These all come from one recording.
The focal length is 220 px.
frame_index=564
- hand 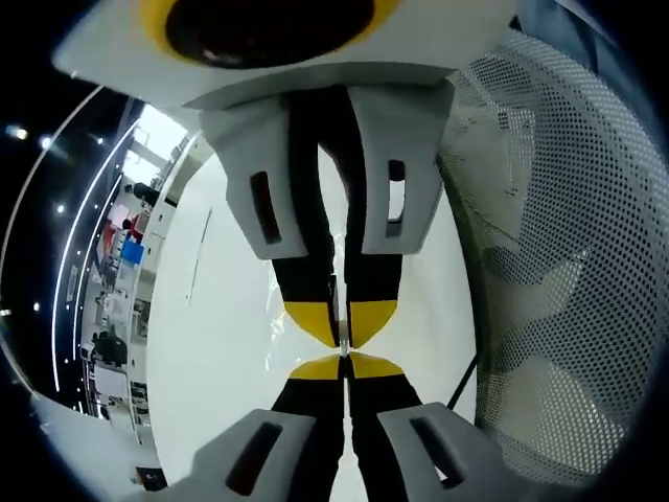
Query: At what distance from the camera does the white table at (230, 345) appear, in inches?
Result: 12.5 inches
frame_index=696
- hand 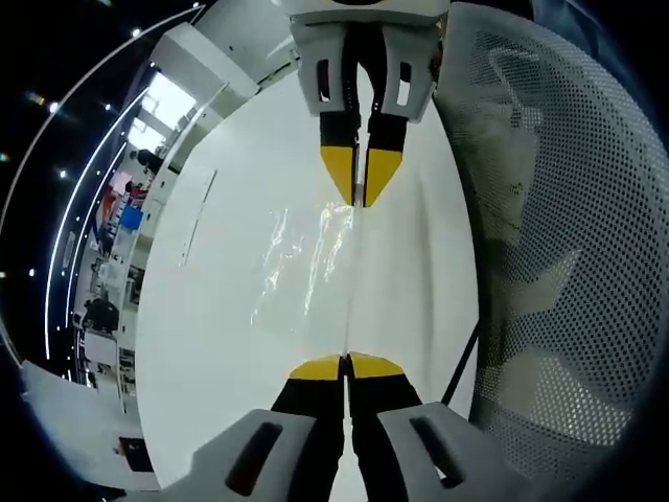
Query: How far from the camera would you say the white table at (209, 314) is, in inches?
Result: 13.6 inches
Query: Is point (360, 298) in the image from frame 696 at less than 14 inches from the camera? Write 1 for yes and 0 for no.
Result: 1
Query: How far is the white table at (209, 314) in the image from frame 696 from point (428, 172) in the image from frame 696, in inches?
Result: 16.4 inches
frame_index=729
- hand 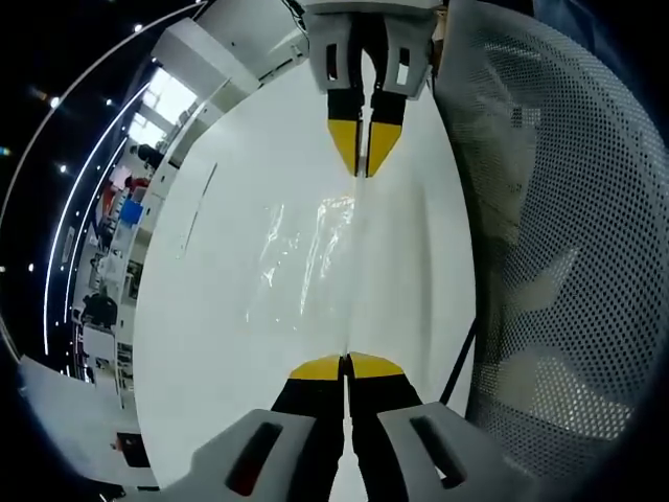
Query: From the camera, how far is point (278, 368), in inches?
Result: 9.2 inches
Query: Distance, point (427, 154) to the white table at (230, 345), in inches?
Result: 14.9 inches
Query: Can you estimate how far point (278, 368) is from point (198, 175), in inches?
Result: 29.3 inches
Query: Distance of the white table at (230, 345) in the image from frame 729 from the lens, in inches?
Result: 11.2 inches
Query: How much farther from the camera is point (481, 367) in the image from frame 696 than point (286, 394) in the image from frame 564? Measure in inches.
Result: 3.0 inches
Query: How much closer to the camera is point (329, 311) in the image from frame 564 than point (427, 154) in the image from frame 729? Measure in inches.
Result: 5.1 inches
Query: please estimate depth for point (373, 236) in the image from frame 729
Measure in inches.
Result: 9.2 inches
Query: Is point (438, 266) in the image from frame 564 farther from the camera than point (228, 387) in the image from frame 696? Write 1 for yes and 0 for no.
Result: 0
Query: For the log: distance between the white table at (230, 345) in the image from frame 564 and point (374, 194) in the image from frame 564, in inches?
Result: 14.3 inches
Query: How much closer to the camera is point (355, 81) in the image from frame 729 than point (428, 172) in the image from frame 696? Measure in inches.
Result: 4.3 inches
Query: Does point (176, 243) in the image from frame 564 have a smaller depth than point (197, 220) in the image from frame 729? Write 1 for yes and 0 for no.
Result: 0
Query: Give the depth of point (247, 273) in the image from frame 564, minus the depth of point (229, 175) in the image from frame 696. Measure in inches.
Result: -5.8 inches
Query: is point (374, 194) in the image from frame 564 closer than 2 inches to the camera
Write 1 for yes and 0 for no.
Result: 0
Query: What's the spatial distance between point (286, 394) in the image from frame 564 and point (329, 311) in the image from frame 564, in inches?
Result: 1.8 inches
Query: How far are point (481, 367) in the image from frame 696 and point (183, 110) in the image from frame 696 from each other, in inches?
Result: 217.6 inches
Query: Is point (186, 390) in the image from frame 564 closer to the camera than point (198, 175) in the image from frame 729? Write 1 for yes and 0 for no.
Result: 1
